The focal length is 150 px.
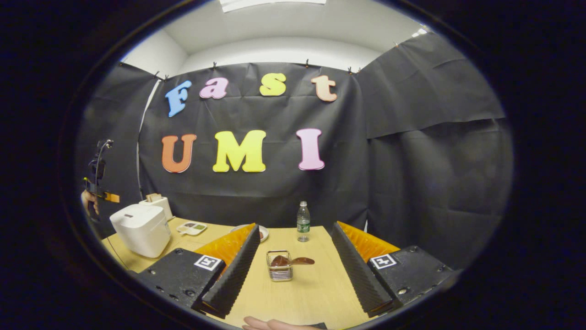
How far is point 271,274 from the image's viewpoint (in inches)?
12.65

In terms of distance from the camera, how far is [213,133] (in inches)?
33.60

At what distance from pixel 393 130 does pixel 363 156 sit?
1.018 feet

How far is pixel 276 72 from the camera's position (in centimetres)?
92.7

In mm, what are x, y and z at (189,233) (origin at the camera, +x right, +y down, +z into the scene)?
(-530, 374, 534)

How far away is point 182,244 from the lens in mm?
424

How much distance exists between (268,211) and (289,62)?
52.54 inches

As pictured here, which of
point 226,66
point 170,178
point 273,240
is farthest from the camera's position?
point 226,66

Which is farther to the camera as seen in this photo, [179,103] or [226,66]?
[226,66]

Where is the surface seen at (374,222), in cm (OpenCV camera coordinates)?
(55.3, 42.5, 84.0)

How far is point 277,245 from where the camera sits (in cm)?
57.1

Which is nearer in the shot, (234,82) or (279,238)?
(279,238)

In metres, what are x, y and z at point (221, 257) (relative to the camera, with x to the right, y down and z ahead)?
(-0.051, 0.072, 0.076)

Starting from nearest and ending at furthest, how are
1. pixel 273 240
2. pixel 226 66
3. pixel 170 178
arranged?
pixel 273 240, pixel 170 178, pixel 226 66

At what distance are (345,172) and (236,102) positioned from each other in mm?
931

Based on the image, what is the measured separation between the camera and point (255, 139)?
35.57 inches

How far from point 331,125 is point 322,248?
82.2 cm

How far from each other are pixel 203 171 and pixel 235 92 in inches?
26.55

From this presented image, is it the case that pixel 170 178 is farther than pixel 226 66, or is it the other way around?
pixel 226 66

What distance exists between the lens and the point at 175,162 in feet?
2.539

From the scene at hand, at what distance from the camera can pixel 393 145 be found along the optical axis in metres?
0.710

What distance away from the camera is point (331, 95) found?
0.960 metres

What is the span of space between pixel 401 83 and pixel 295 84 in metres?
0.761
